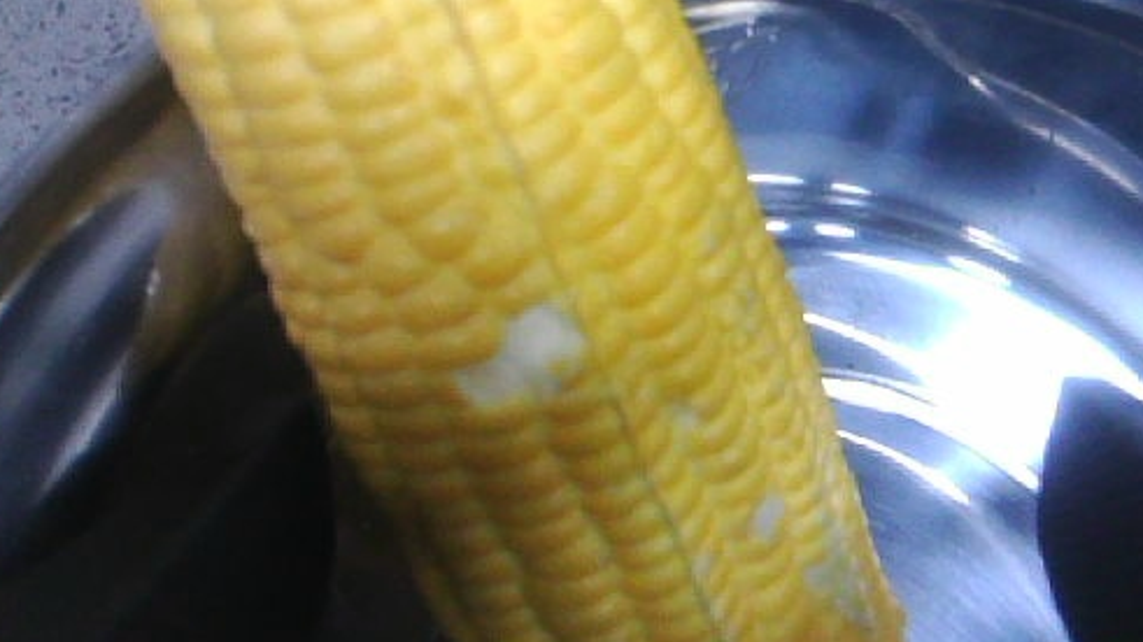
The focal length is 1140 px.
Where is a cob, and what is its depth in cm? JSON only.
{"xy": [427, 45], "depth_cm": 8.6}
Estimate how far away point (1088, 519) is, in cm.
10.7
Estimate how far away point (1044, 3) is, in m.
0.169
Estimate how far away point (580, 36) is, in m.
0.091
